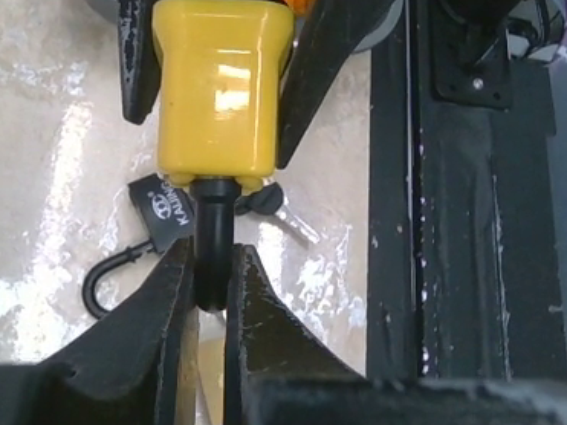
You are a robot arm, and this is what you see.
- Check if the point at (x=550, y=204) is closer to camera than the point at (x=240, y=214).
- No
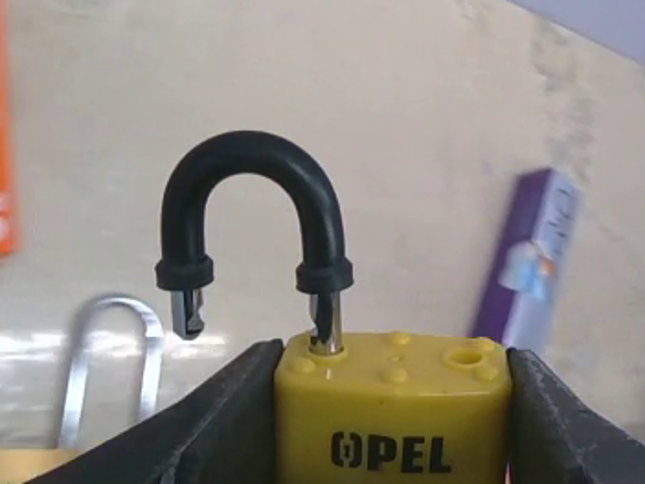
- Check if the point at (x=414, y=365) is closer to camera than the point at (x=87, y=363).
- Yes
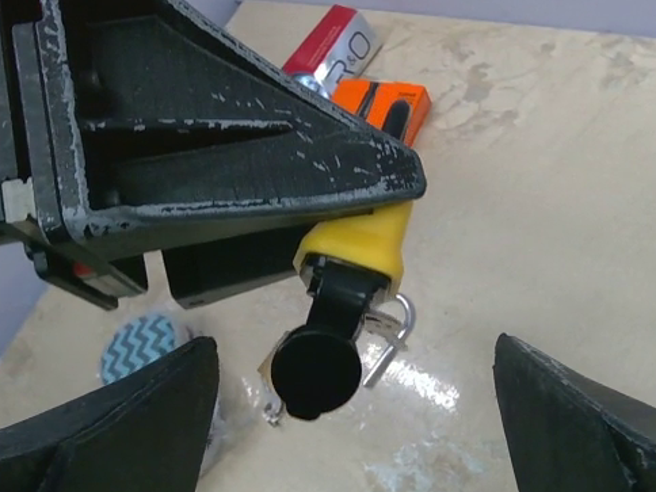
- Check if the point at (x=57, y=227) is closer to camera than the point at (x=489, y=282).
- Yes
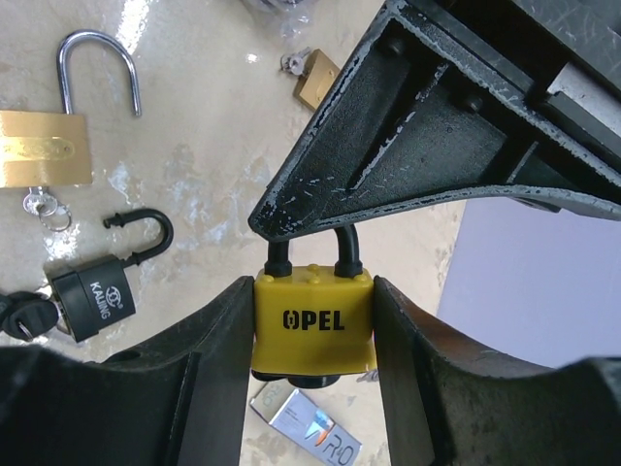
- Check if the point at (x=548, y=115) is closer to camera than the point at (x=72, y=245).
- Yes
